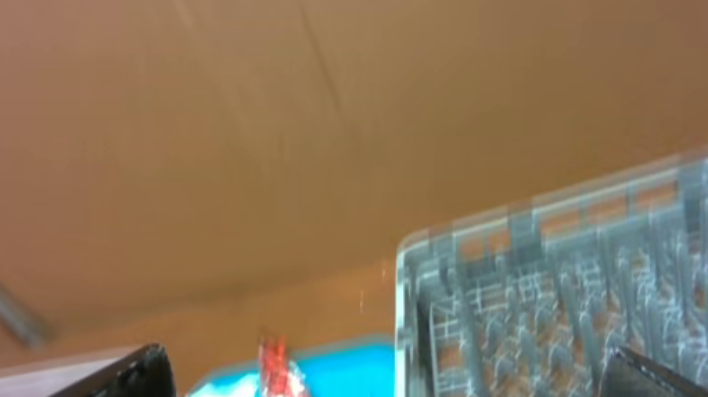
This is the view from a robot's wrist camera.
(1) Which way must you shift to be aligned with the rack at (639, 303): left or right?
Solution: Right, I think.
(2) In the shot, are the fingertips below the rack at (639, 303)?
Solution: Yes.
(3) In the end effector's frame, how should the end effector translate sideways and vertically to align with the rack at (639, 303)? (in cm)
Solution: You'd move 25.3 cm right and 20.5 cm down.
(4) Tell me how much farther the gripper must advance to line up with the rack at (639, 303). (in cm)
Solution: 29.8 cm ahead.
